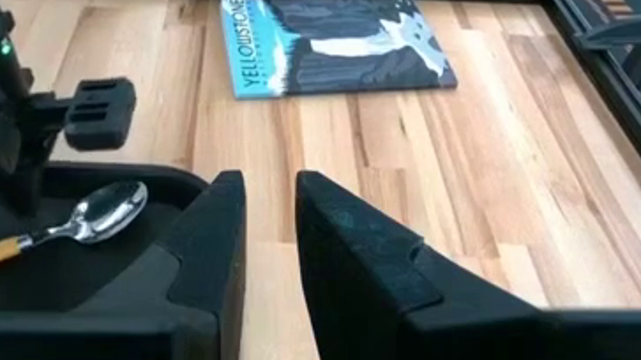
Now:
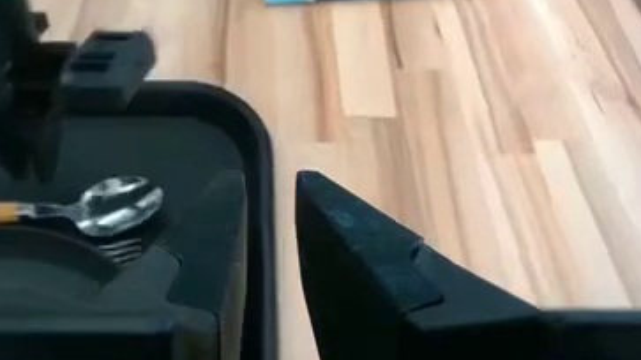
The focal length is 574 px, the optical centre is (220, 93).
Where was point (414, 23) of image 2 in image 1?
[380, 121]
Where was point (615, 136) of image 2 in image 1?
[576, 240]
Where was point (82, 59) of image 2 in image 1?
moved
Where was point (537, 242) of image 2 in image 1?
hidden
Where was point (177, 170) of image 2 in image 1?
hidden
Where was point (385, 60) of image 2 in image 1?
[351, 158]
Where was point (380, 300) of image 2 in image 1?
on the gripper
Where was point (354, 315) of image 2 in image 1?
on the gripper
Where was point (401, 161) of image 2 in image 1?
hidden
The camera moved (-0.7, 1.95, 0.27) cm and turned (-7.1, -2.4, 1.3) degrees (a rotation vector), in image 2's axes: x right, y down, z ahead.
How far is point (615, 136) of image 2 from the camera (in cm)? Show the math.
In image 1: (576, 240)
Lens distortion: small
Corrected for the turn = (576, 240) rotated by (7.1, 2.4, -1.3) degrees = (604, 161)
Parallax in y = 161 − 136 = 25 px
Pixels from centre = 161 − 93 = 68 px
Depth = (focal length × move down − pixels from centre × move ahead) / parallax = (574 × 1.95 − 68 × 0.27) / 25 = (1119.3 − 18.36) / 25 = 1100.94 / 25 = 44.0 cm
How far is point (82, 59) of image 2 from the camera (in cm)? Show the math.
In image 1: it moved, so can't triangulate
Estimated depth ≈ 29.7 cm
